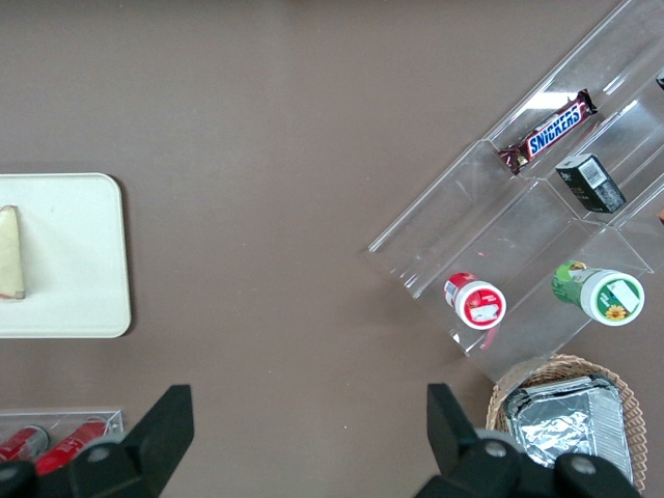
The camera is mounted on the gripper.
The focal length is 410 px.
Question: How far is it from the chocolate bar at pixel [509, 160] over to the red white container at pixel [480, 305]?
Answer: roughly 22.9 cm

